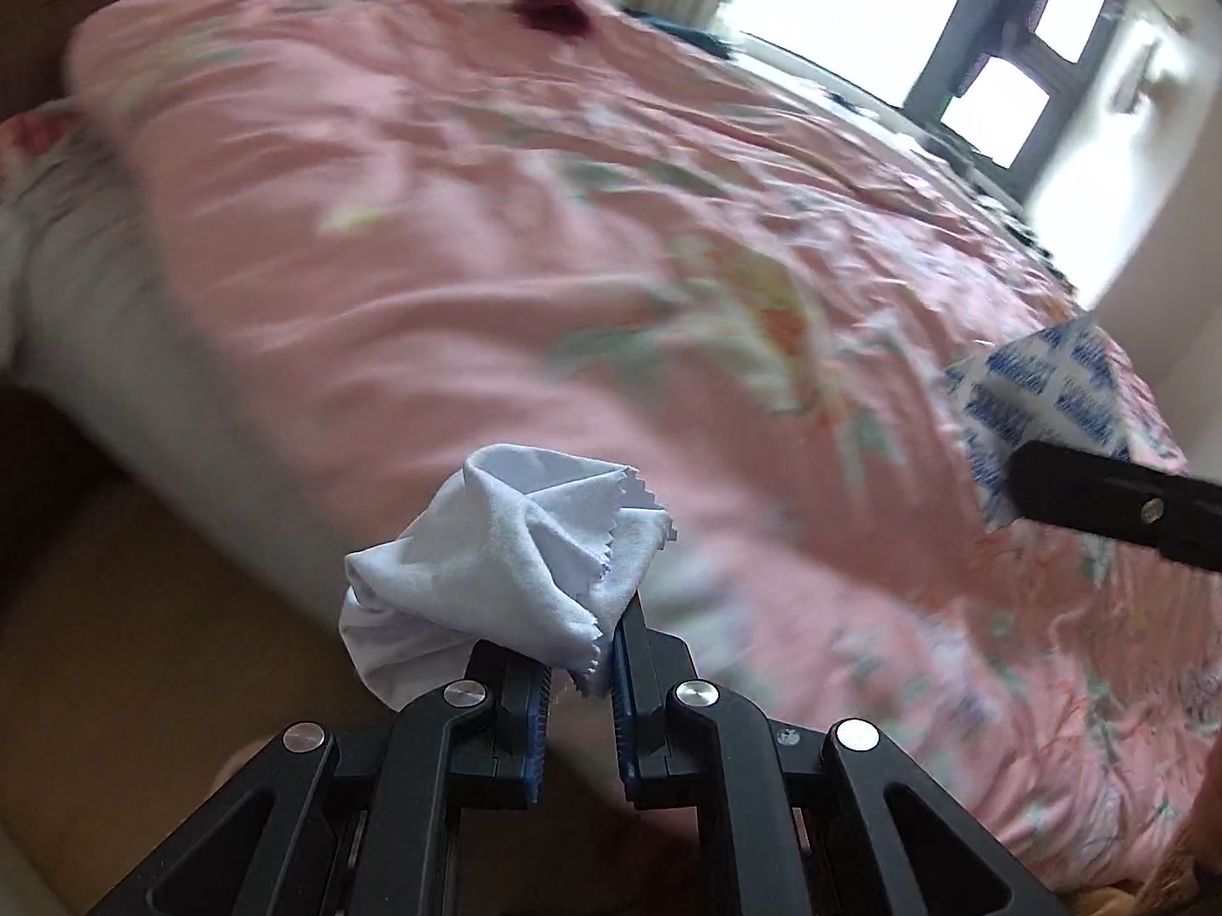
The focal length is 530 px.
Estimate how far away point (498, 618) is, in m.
0.087
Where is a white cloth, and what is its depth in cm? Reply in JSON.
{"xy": [531, 550], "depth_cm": 9.3}
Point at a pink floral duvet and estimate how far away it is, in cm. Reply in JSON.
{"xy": [436, 226], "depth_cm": 27.0}
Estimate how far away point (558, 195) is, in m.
0.330
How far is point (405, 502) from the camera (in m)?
0.191
